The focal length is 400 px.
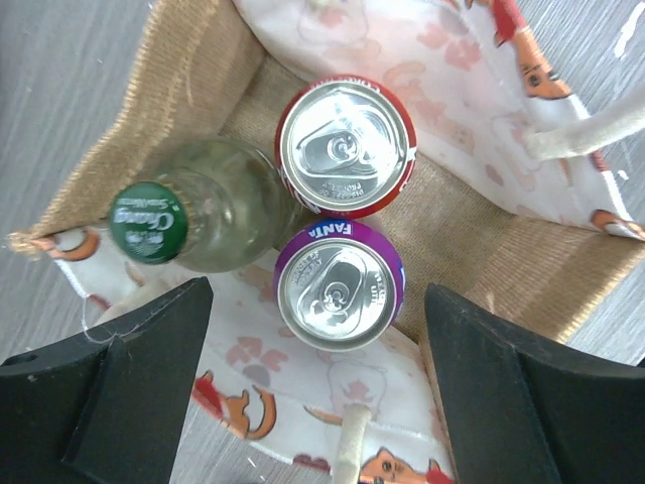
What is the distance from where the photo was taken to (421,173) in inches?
10.75

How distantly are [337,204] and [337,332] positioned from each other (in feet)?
0.193

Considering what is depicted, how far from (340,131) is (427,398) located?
0.138 meters

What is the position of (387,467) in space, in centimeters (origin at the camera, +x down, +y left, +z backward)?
(9.1, -2.7, -15.9)

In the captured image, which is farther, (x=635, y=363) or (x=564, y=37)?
(x=635, y=363)

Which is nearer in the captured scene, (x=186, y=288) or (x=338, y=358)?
(x=186, y=288)

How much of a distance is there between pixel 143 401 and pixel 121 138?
90 millimetres

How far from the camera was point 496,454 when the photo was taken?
8.9 cm

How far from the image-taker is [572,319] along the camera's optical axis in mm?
137

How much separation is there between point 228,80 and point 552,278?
0.571 feet

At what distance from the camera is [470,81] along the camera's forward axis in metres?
0.180

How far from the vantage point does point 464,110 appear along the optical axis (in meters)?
0.206

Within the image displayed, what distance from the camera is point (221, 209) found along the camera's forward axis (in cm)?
14.9

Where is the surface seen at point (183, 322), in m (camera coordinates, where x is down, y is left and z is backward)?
(0.024, 0.043, -0.121)

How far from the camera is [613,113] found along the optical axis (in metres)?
0.108

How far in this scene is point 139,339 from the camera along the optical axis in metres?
0.092

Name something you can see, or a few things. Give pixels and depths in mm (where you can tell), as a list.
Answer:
- bag (505,264): 215 mm
- red cola can (346,146): 165 mm
- purple Fanta can (340,284): 176 mm
- green-capped glass bottle (191,217)

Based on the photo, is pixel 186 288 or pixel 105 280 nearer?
pixel 186 288
